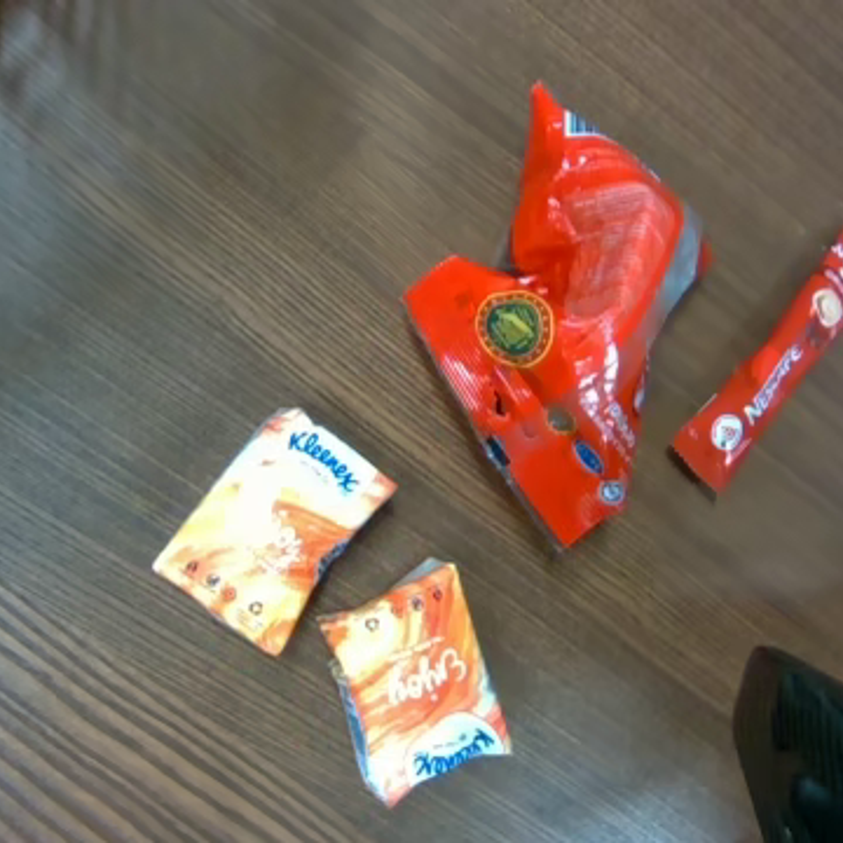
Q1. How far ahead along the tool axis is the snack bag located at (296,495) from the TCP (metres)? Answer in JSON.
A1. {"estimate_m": 0.149}

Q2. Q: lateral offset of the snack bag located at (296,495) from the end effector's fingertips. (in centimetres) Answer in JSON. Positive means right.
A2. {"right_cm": -2.0}

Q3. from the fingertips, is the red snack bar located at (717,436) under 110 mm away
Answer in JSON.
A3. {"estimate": false}

